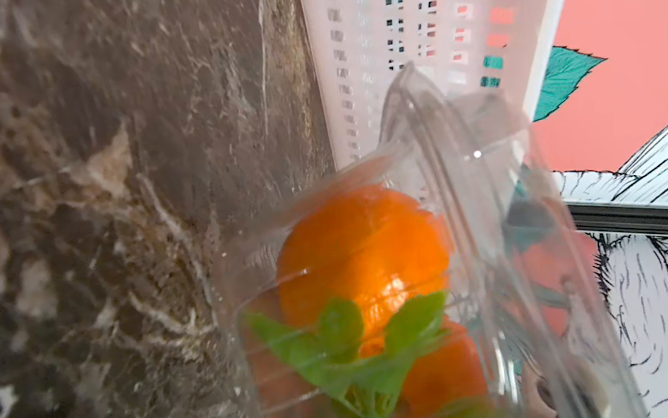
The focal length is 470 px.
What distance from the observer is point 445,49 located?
209mm

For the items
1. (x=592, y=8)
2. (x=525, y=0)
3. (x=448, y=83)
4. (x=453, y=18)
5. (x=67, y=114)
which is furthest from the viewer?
(x=592, y=8)

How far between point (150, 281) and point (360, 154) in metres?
0.193

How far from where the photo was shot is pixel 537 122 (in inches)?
25.04

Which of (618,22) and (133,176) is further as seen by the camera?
(618,22)

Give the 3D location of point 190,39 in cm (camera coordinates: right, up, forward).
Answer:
(-3.9, 4.3, 12.8)

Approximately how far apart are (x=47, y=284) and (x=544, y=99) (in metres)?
0.627

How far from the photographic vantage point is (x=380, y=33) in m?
0.217

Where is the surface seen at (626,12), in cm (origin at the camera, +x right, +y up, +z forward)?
(30.5, 19.2, 49.0)

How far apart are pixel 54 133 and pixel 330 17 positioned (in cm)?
16.3

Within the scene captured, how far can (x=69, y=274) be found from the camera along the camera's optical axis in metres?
0.088

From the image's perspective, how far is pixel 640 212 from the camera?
29.59 inches

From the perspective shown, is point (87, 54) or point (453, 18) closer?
point (87, 54)

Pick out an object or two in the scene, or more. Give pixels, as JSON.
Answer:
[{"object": "container", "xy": [470, 138]}]

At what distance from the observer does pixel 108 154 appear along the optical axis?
0.098 meters

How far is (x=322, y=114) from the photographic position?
11.27 inches

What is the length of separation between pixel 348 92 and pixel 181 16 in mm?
141

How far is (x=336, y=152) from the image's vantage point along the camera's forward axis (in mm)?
301
